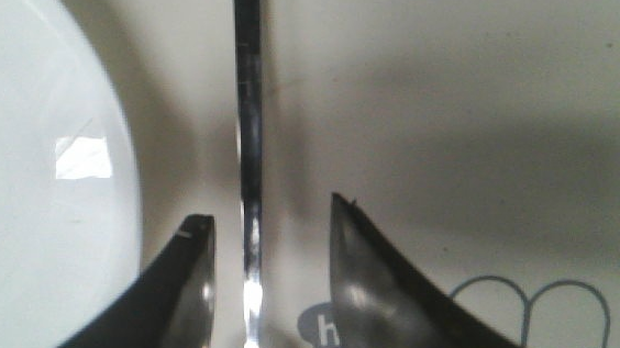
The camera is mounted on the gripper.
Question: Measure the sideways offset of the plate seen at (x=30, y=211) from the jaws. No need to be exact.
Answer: left by 3 inches

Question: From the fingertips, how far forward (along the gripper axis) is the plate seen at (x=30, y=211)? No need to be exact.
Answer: ~2 inches

